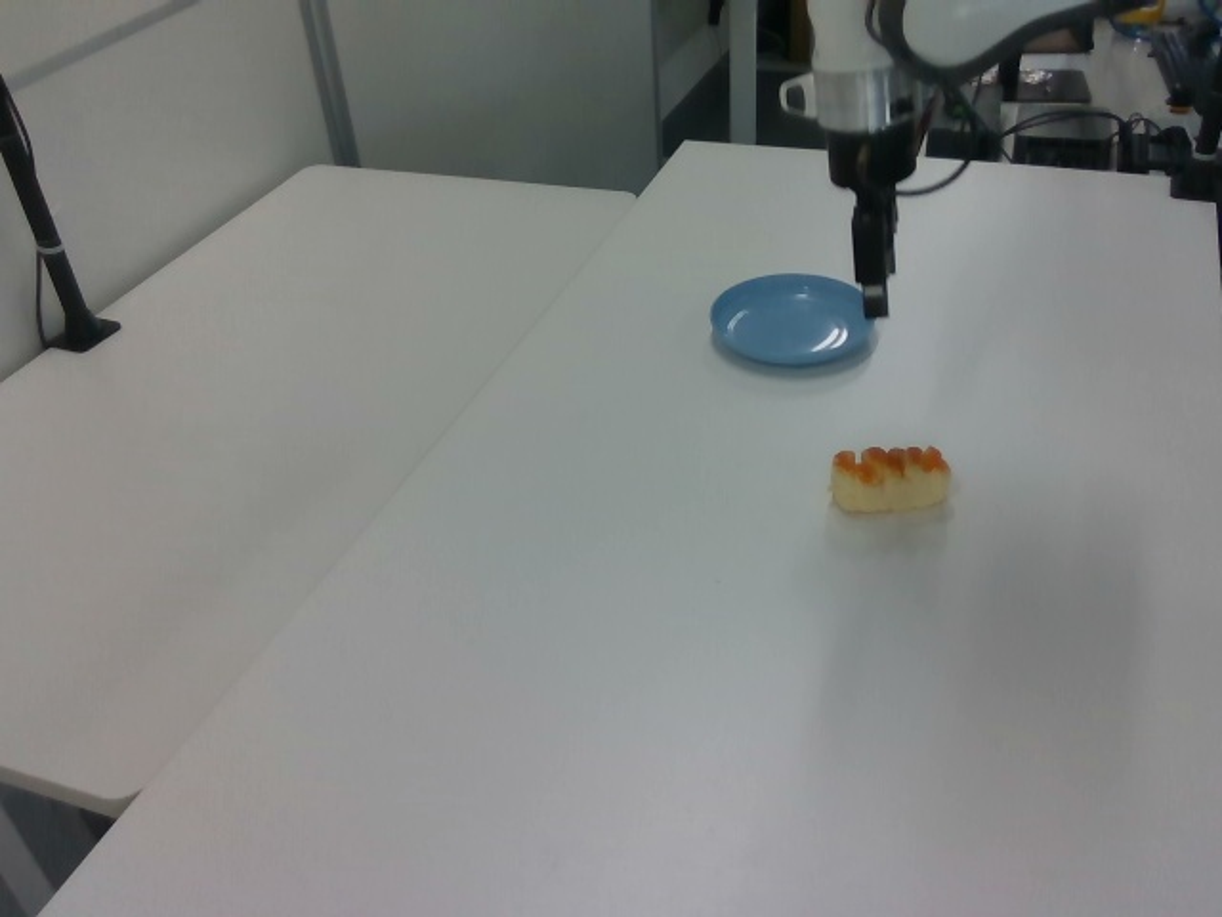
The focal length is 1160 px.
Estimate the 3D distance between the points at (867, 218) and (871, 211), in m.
0.021
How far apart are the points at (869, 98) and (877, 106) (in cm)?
0.9
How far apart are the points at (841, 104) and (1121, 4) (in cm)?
23.3
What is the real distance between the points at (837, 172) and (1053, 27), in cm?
23.5
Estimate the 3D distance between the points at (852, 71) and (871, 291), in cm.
19.0
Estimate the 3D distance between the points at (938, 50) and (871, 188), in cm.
18.1
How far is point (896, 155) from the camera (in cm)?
98.9
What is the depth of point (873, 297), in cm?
103.5
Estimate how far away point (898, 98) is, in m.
0.957
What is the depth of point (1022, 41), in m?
0.821
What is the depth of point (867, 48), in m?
0.935
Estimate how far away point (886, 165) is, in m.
0.990
